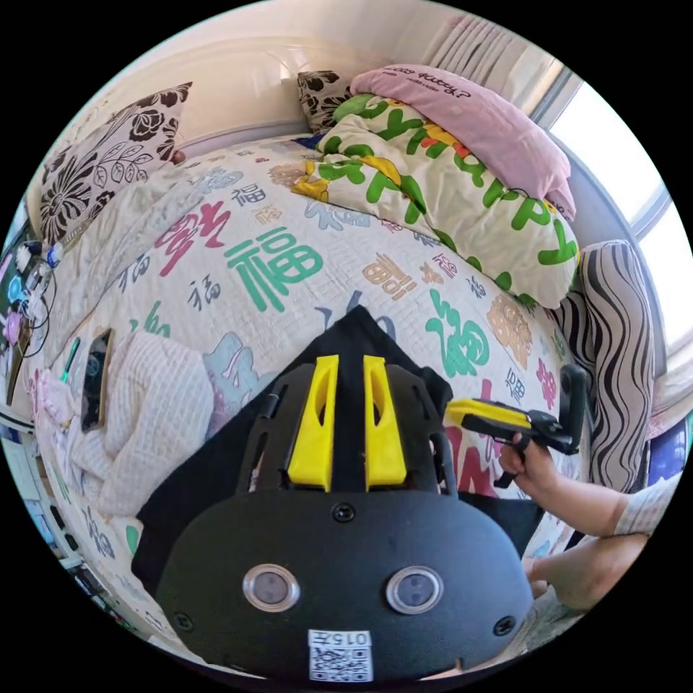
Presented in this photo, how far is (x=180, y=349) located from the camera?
0.20 m

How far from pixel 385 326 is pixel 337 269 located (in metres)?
0.13

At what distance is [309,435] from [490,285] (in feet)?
1.91

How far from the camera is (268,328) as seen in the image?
27.3 centimetres

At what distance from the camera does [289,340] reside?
274 millimetres

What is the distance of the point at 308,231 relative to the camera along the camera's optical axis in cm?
35.1

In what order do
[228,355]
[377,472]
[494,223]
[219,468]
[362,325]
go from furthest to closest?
[494,223]
[362,325]
[228,355]
[219,468]
[377,472]

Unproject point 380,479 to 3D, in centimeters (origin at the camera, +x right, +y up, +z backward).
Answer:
(1.1, -4.3, -6.0)

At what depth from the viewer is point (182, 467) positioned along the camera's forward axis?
0.17 m

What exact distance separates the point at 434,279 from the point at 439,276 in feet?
0.07

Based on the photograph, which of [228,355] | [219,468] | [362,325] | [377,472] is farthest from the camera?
[362,325]

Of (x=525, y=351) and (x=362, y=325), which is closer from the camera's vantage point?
(x=362, y=325)

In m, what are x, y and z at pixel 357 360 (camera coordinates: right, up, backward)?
(0.012, -0.010, -0.279)

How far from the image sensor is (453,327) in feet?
1.14

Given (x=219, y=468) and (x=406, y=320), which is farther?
(x=406, y=320)

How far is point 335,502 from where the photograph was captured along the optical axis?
0.157ft

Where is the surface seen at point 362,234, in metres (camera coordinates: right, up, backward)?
(0.029, 0.247, -0.380)

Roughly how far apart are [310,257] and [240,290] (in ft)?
0.44

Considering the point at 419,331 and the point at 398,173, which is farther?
the point at 398,173

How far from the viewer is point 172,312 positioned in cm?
24.5

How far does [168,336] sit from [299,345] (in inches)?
8.24

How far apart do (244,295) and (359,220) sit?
30.1 cm

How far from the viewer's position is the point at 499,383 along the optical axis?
33.1 cm
